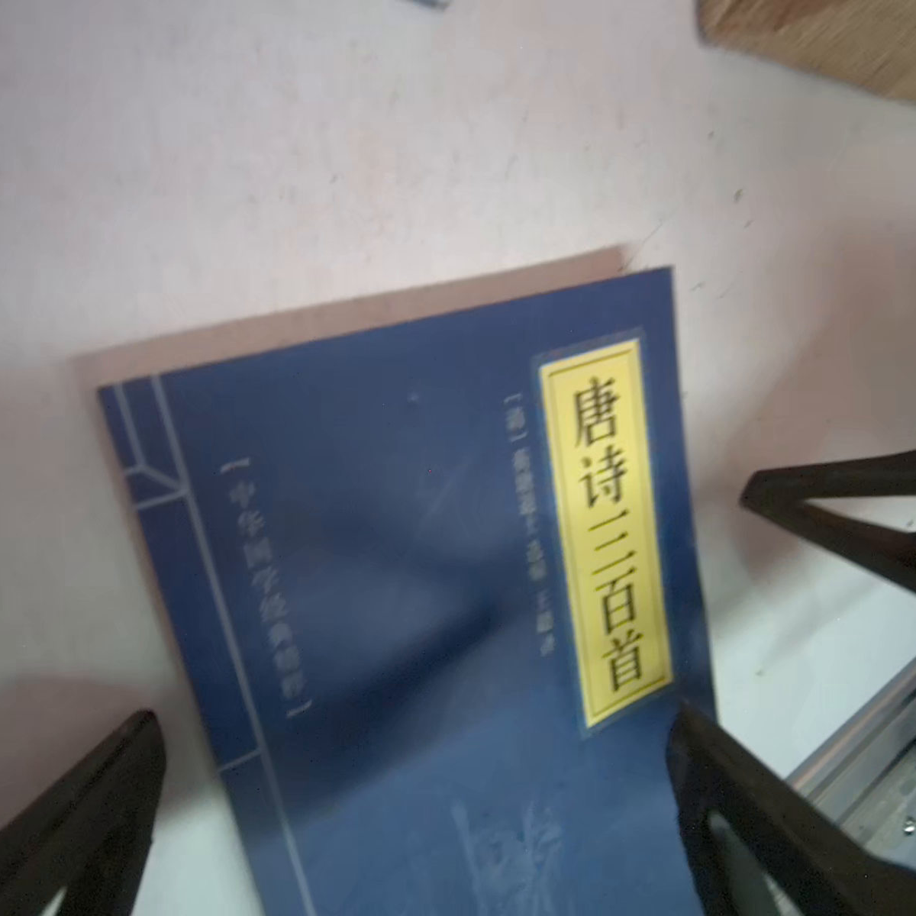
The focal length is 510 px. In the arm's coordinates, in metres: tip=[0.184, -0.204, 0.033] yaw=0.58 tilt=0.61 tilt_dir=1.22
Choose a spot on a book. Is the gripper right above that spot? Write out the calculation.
Book: at (428, 595)
Spot straight below the gripper: (359, 678)
Offset right in the picture ~ 0.018 m
Offset up in the picture ~ 0.016 m
Picture right, in the arm's axes = (cos(yaw), sin(yaw)) = (cos(0.58), sin(0.58)) = (0.836, 0.548)
Picture up, in the arm's axes = (-sin(yaw), cos(yaw)) = (-0.548, 0.836)
Move = offset right * picture right + offset up * picture up = 0.018 * (0.836, 0.548) + 0.016 * (-0.548, 0.836) = (0.006, 0.023) m
Goal = tip + move = (0.184, -0.204) + (0.006, 0.023) = (0.190, -0.181) m
Length of the move = sqrt(0.006**2 + 0.023**2) = 0.024 m
Lined up (within 0.02 m)? 0.024 >= 0.02, so no
